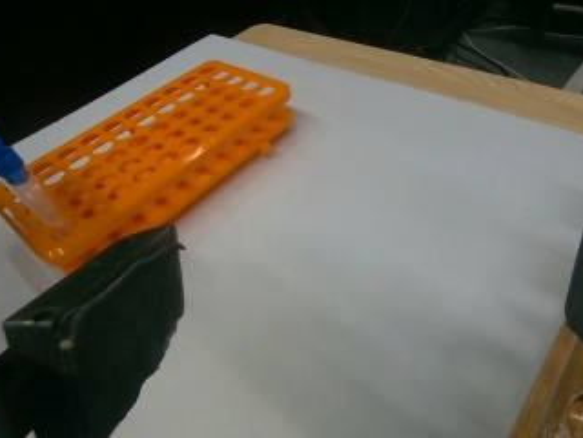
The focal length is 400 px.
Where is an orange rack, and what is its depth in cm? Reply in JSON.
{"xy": [124, 176], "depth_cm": 30.8}
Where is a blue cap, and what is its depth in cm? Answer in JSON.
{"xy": [4, 163], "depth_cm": 22.5}
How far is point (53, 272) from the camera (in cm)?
31.4
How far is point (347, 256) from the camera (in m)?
0.291
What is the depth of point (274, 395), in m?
0.231
